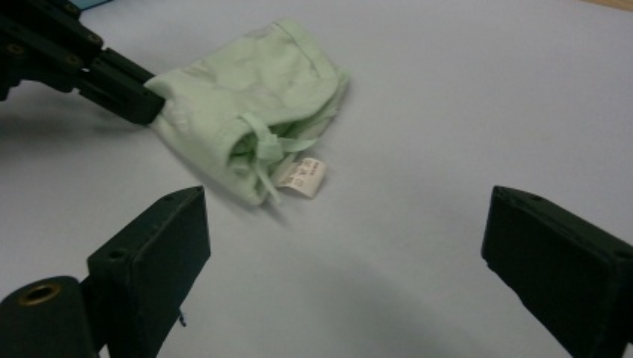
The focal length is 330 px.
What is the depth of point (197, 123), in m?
0.168
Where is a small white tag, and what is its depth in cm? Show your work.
Location: (302, 178)
Opposite edges: (287, 170), (321, 181)
Size in the image = sqrt((321 - 287)^2 + (181 - 170)^2) = 36 px
Real size: about 2.0 cm
Distance from the camera = focal length * real size / size in the image = 330 * 2.0 / 36 = 18.3 cm
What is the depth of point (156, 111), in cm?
19.1
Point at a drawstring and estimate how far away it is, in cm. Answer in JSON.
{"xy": [273, 146], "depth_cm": 15.2}
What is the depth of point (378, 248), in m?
0.148
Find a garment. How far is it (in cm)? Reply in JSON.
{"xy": [254, 99], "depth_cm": 18.7}
